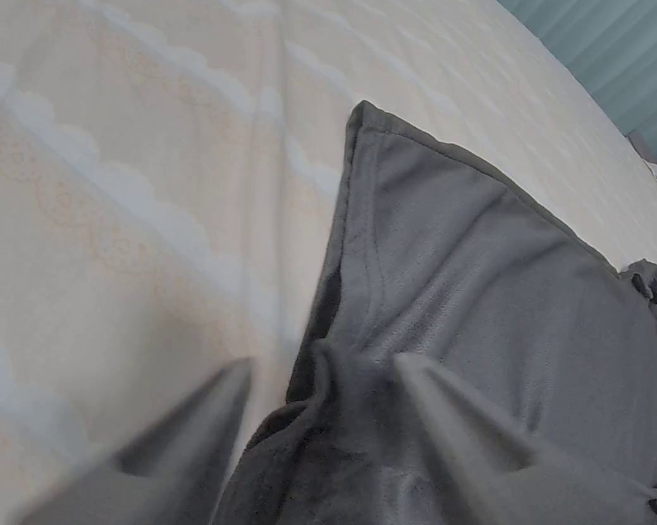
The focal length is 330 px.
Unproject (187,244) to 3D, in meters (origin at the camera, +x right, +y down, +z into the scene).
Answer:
(-0.053, -0.006, 0.118)

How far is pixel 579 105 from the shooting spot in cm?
64.2

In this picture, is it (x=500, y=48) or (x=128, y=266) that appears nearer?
(x=128, y=266)

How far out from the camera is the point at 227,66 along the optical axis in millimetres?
154

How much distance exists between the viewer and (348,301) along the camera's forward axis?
132mm

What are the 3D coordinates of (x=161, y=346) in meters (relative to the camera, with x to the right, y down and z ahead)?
(-0.055, 0.030, 0.103)

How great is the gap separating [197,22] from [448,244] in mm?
201

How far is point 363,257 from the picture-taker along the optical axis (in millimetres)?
147

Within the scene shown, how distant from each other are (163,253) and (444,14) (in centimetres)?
49.7

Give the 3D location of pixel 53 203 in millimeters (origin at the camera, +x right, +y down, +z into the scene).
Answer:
(-99, -17, 95)

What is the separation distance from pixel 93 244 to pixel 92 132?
0.050 m

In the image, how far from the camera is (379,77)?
22.0 cm

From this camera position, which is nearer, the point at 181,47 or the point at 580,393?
the point at 181,47

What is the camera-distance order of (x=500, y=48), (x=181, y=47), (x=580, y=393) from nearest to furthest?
(x=181, y=47)
(x=580, y=393)
(x=500, y=48)

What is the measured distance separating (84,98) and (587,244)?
41.3cm

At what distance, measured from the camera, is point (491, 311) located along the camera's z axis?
0.180 m

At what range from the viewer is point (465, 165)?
212mm

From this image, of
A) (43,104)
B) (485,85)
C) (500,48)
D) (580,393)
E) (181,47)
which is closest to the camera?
(43,104)

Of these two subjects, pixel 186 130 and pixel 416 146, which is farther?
pixel 416 146

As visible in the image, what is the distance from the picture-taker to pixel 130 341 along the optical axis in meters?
0.098

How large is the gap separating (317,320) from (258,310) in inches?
0.93

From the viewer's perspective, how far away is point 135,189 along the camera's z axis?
0.370 ft

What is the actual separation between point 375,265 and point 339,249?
0.017m
